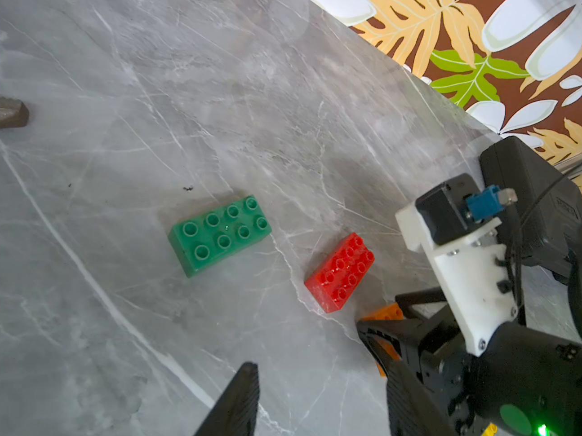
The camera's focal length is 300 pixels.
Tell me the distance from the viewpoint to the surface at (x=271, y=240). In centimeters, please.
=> about 25.6 cm
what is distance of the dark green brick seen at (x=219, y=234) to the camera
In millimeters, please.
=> about 216 mm
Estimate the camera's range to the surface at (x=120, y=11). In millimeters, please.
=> about 267 mm
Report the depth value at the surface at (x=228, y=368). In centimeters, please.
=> about 20.7 cm
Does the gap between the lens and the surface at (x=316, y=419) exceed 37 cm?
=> no
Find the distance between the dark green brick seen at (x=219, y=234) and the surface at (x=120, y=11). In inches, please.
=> about 8.0 in
